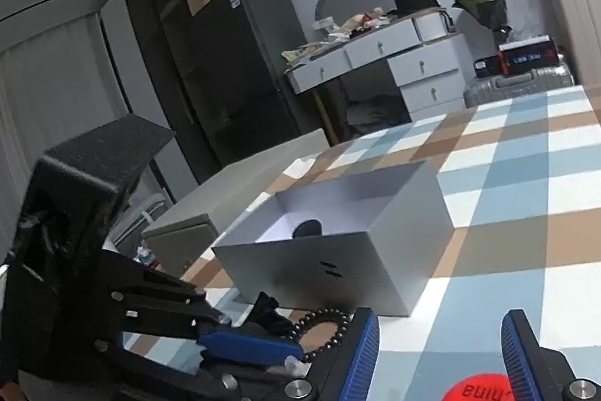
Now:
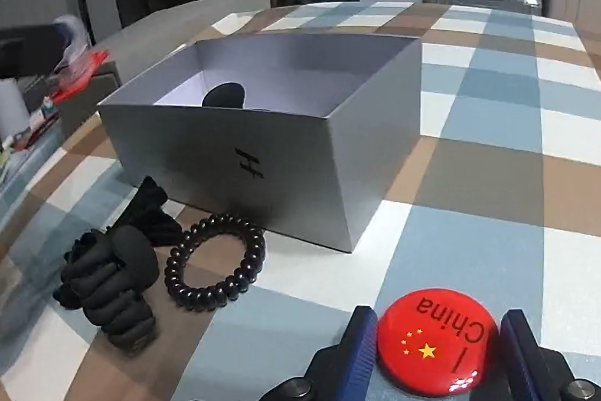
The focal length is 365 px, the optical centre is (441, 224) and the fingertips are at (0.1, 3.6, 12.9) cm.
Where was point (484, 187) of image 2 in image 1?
[502, 253]
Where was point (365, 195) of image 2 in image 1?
[413, 277]
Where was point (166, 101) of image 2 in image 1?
[265, 238]
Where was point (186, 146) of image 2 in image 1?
[286, 266]
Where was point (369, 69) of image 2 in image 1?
[394, 191]
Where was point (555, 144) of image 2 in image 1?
[559, 203]
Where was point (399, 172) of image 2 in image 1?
[441, 258]
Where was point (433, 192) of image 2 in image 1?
[465, 265]
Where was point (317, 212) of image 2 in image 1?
[380, 293]
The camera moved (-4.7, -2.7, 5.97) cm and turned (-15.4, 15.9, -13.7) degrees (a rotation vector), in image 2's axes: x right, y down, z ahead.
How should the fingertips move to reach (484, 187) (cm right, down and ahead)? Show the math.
In image 1: (502, 253)
Lens distortion: small
Corrected for the turn = (502, 253) rotated by (15.4, -15.9, 13.7) degrees = (404, 156)
Disparity in x = 404 − 484 = -80 px
Pixels from centre = 404 − 441 = -37 px
Depth = (focal length × move right − pixels from centre × move ahead) ÷ disparity = (365 × (-4.7) − (-37) × 5.97) ÷ (-80) = (-1715.5 − (-220.89)) ÷ (-80) = -1494.61 ÷ (-80) = 18.7 cm
Right of the camera = (x − centre x) × depth ÷ focal length = (484 − 441) × 18.7 ÷ 365 = 2.2 cm
Down from the camera = (y − centre y) × depth ÷ focal length = (187 − 224) × 18.7 ÷ 365 = -1.9 cm
Offset = (right, down, depth) − fingertips = (2.2, -1.9, 18.7) − (0.1, 3.6, 12.9) = (2.1, -5.5, 5.8) cm
Between the fingers? no
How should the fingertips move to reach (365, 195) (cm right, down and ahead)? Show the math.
In image 1: (413, 277)
Lens distortion: small
Corrected for the turn = (413, 277) rotated by (15.4, -15.9, 13.7) degrees = (306, 157)
Disparity in x = 306 − 365 = -59 px
Pixels from centre = 306 − 441 = -135 px
Depth = (focal length × move right − pixels from centre × move ahead) ÷ disparity = (365 × (-4.7) − (-135) × 5.97) ÷ (-59) = (-1715.5 − (-805.95)) ÷ (-59) = -909.55 ÷ (-59) = 15.4 cm
Right of the camera = (x − centre x) × depth ÷ focal length = (365 − 441) × 15.4 ÷ 365 = -3.2 cm
Down from the camera = (y − centre y) × depth ÷ focal length = (195 − 224) × 15.4 ÷ 365 = -1.2 cm
Offset = (right, down, depth) − fingertips = (-3.2, -1.2, 15.4) − (0.1, 3.6, 12.9) = (-3.3, -4.8, 2.5) cm
Between the fingers? no
